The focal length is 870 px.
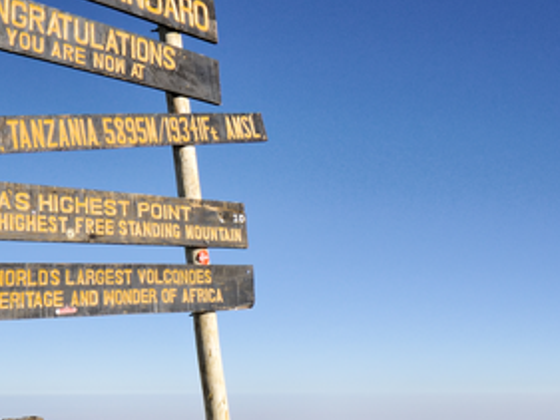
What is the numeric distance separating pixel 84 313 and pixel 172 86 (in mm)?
2507

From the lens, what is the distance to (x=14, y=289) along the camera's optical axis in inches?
253

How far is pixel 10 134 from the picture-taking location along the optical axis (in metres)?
6.62

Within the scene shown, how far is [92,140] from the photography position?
7249 millimetres

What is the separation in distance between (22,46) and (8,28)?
164 mm

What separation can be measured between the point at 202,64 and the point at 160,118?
0.95m

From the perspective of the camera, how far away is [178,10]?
8534 millimetres

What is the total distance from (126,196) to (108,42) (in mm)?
1373

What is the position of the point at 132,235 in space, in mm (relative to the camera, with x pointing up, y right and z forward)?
(-225, -1248, 7436)

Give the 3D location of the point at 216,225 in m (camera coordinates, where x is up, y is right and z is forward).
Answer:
(-0.15, -0.60, 8.23)

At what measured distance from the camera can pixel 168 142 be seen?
803cm

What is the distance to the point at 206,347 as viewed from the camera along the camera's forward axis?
26.6 feet

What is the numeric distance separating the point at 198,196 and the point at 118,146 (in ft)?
3.48

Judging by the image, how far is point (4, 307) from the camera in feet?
20.9

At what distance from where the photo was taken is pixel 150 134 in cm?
785

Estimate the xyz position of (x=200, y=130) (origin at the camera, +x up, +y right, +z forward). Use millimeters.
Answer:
(758, -756, 8381)

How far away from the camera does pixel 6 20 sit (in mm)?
6885

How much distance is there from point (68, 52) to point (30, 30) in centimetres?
38
